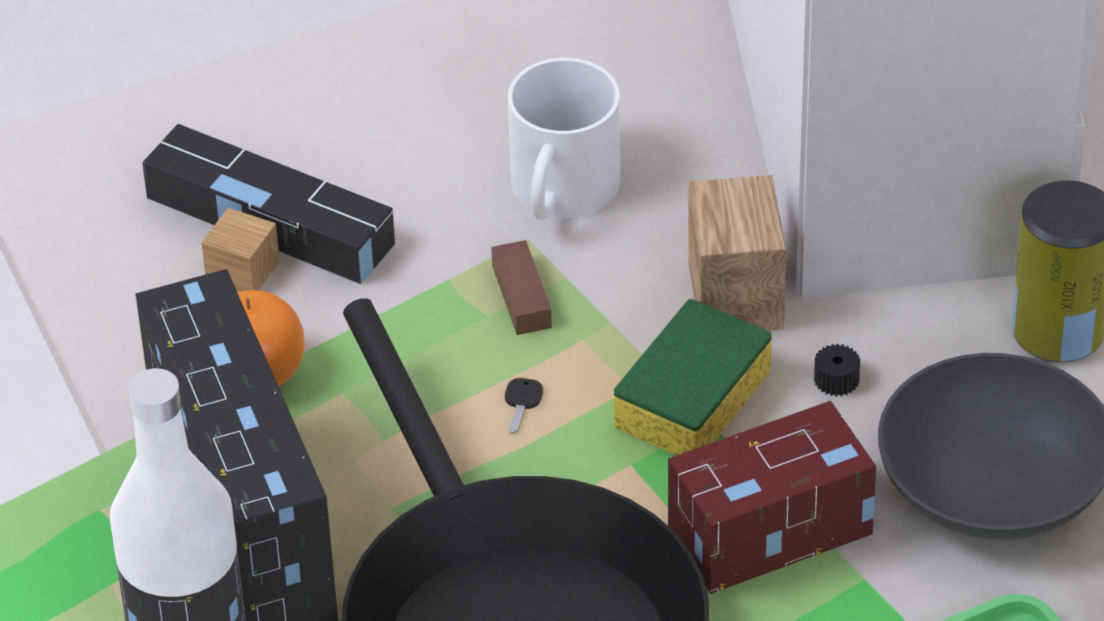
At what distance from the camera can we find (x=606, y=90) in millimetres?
2907

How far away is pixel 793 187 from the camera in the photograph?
2811 millimetres

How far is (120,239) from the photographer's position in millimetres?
2911

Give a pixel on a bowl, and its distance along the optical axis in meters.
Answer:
[994, 445], 2.746 meters

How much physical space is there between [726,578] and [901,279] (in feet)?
1.02

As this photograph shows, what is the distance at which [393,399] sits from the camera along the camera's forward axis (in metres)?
2.71

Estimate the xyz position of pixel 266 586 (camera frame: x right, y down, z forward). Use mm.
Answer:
(-184, 178, 2568)

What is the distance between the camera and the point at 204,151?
2917 mm

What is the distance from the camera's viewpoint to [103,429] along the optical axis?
2.78m

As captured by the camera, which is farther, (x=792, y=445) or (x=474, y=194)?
(x=474, y=194)

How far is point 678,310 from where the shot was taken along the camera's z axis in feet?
9.35

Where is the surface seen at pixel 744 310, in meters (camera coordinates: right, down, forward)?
(0.136, 0.000, 2.814)

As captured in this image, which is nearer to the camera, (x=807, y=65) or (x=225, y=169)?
(x=807, y=65)

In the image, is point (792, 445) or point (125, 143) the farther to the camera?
point (125, 143)

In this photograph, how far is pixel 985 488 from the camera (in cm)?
271.9

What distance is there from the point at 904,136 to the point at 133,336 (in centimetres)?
56.6

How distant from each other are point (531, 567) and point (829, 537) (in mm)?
202

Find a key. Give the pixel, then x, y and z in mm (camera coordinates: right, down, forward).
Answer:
(522, 399), at (-21, 62, 2785)

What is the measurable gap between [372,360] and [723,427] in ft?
0.81
